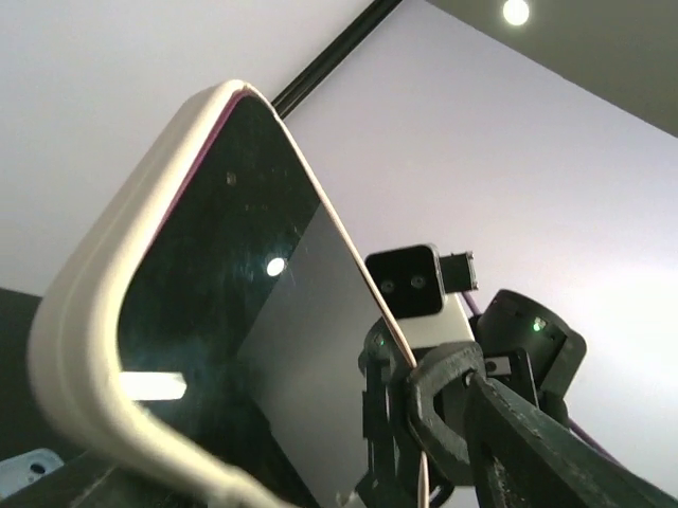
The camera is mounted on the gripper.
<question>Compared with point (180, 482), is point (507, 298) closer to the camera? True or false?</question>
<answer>False.</answer>
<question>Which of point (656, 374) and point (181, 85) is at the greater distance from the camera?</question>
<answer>Point (181, 85).</answer>
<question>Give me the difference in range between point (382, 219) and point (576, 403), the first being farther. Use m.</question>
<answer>0.155 meters.</answer>
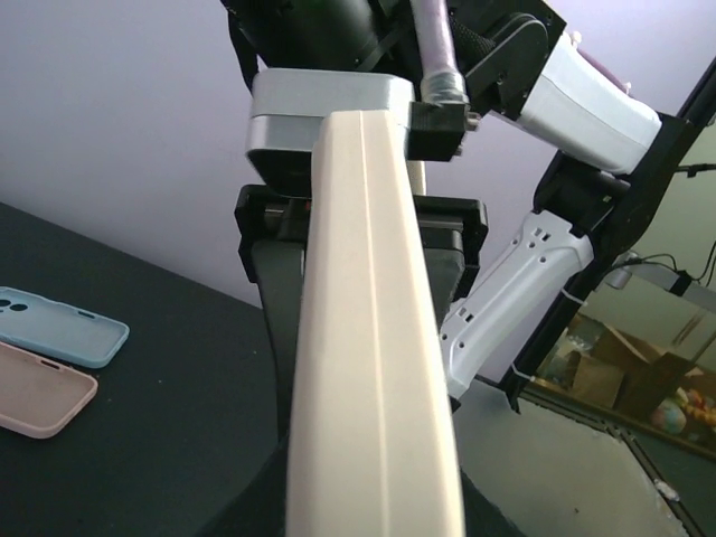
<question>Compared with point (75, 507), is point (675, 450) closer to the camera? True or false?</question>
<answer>False.</answer>
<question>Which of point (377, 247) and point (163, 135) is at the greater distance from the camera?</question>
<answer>Point (163, 135).</answer>
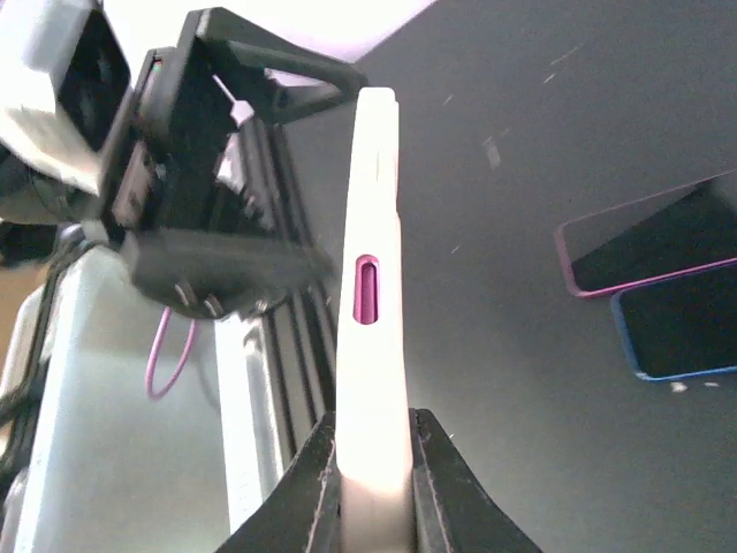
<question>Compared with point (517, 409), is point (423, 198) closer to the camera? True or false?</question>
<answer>False.</answer>
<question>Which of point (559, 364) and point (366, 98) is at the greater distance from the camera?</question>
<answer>Point (559, 364).</answer>
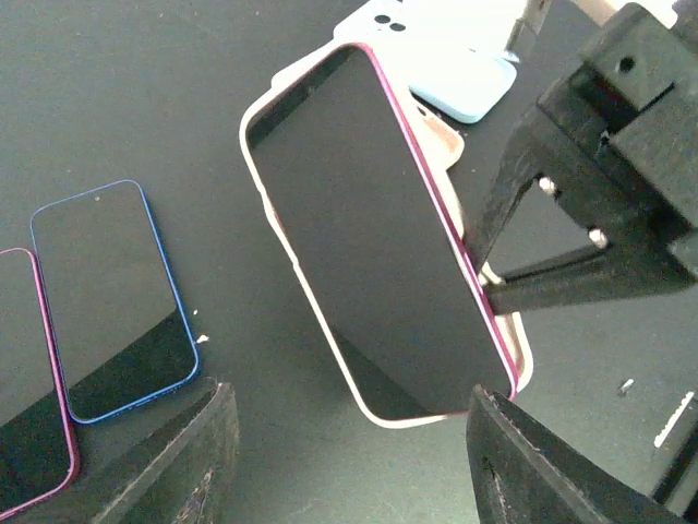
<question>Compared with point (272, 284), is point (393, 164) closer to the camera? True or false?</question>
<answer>True.</answer>
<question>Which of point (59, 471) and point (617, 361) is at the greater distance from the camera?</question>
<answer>Point (617, 361).</answer>
